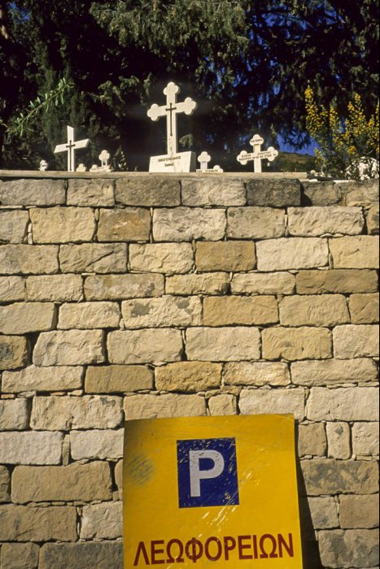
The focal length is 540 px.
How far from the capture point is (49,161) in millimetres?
10367

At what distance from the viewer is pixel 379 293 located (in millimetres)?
3641

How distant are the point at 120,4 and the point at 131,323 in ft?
24.1

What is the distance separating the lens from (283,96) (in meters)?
10.6

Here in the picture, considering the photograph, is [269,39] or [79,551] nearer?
[79,551]

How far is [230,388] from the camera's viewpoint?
3.54 metres

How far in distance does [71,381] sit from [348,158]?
3168 mm

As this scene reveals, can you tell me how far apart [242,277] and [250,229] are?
1.09ft

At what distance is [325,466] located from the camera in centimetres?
347

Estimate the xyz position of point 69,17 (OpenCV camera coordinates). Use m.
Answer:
(-2.06, -4.57, 9.27)

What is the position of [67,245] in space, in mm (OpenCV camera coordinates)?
(-814, -263, 3615)

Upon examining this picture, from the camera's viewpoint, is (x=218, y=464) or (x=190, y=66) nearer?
(x=218, y=464)

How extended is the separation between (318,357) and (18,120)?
3734 millimetres

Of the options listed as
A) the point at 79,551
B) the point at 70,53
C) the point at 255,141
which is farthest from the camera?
the point at 70,53

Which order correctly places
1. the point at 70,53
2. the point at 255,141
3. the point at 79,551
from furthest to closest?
the point at 70,53
the point at 255,141
the point at 79,551

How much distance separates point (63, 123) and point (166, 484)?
25.4 feet

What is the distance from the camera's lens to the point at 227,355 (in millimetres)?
3553

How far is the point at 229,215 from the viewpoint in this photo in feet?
12.0

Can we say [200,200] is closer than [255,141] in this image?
Yes

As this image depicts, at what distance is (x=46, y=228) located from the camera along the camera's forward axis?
11.9 ft

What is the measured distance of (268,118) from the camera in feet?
35.2

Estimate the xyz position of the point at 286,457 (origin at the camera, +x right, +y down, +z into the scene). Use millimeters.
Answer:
(609, 1096, 3436)

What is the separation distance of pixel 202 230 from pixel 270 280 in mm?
569
